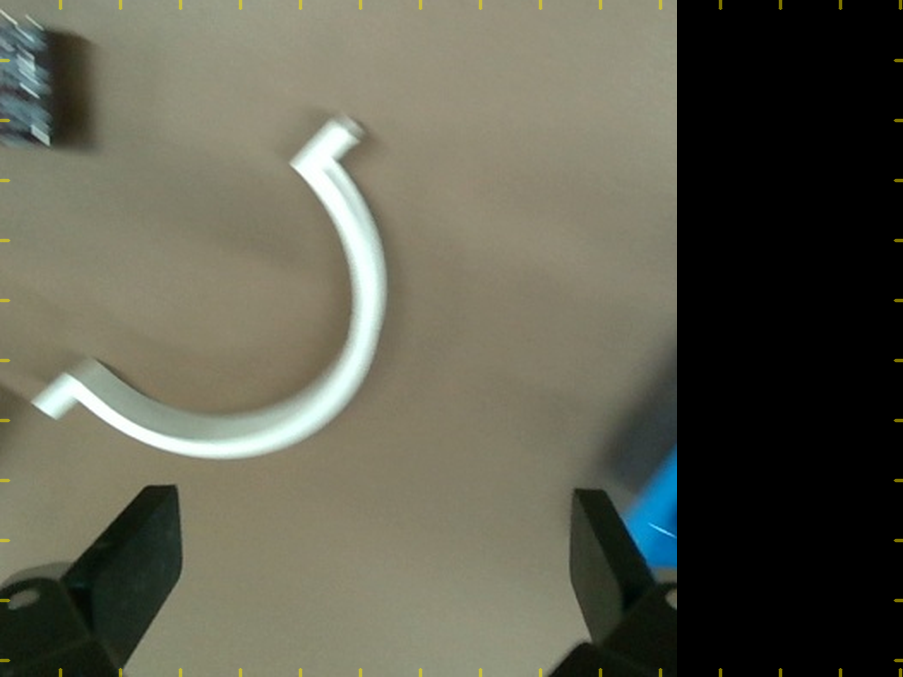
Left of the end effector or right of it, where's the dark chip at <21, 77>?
Left.
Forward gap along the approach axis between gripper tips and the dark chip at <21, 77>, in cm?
10.5 cm.
